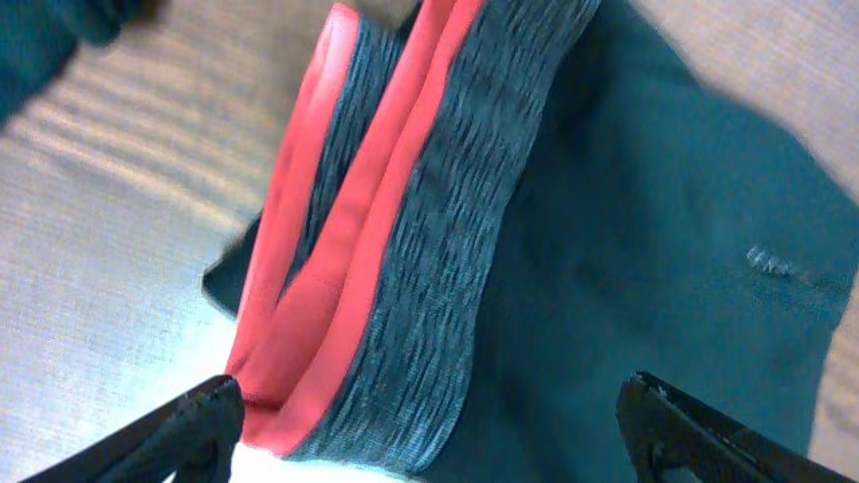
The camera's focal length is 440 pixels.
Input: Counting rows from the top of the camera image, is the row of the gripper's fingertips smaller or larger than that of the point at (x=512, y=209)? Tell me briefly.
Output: The row number is larger for the gripper's fingertips.
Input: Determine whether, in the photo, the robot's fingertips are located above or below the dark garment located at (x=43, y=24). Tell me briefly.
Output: The robot's fingertips appear below the dark garment located at (x=43, y=24) in the photo.
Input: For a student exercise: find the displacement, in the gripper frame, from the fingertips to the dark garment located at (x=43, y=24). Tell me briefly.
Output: Move 13.3 cm left, 7.4 cm up and 9.6 cm forward.
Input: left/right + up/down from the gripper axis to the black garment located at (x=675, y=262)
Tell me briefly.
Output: It's 11.9 cm right and 2.9 cm down.
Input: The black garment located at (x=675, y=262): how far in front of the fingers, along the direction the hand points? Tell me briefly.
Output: 11.5 cm more.
